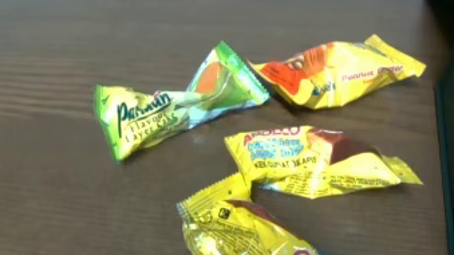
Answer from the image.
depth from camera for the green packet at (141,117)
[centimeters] From the lens, the green packet at (141,117) is about 29.3 cm away.
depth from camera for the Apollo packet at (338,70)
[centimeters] From the lens, the Apollo packet at (338,70) is about 31.2 cm away.
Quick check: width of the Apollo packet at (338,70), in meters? The width of the Apollo packet at (338,70) is 0.044 m.
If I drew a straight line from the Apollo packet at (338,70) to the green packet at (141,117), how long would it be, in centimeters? Straight-line distance, the Apollo packet at (338,70) to the green packet at (141,117): 14.5 cm.
